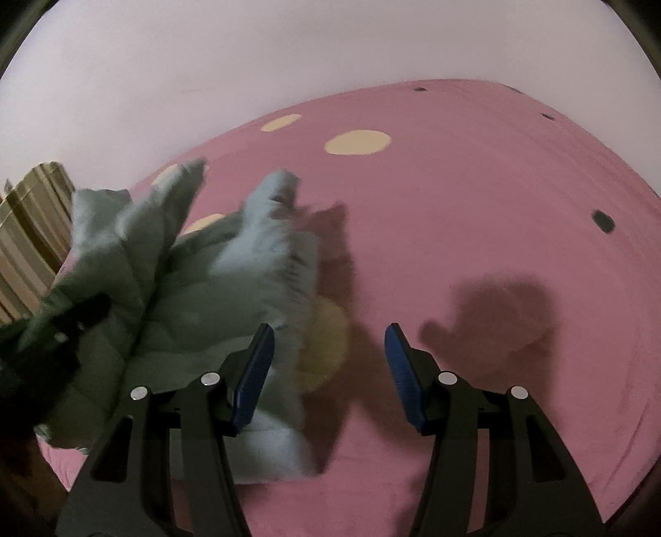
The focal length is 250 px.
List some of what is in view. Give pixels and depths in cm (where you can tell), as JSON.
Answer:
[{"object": "pink sheet", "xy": [475, 198], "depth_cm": 24.1}, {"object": "jacket", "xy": [174, 289]}]

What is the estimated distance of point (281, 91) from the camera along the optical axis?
635mm

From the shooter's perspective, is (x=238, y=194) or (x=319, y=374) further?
(x=238, y=194)

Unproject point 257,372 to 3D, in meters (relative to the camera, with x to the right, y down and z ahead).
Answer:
(-0.028, 0.039, 0.089)

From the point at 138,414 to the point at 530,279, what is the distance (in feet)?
0.852

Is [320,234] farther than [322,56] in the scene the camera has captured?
No

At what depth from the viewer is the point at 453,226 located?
226 millimetres

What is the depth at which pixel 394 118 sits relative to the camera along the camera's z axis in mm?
417

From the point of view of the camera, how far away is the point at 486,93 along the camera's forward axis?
1.522 feet

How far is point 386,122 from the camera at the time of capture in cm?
41.6

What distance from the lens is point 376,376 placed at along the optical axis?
0.161 meters

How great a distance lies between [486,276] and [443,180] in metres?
0.144

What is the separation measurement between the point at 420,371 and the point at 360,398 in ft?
0.294

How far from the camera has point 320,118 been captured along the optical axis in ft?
1.671

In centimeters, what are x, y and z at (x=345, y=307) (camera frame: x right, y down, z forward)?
(1.1, 2.9, 20.2)

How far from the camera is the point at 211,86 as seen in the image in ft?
1.905

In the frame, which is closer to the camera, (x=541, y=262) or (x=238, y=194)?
(x=541, y=262)

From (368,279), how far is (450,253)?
78mm
